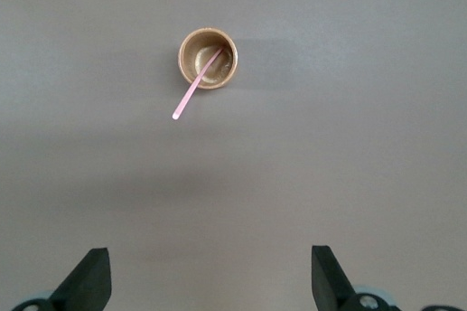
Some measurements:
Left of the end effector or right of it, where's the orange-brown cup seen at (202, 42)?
left
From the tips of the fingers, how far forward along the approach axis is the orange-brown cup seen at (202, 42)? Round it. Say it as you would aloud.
thirty-seven centimetres
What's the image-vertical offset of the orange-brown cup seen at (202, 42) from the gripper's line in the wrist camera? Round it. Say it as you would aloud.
up by fourteen centimetres
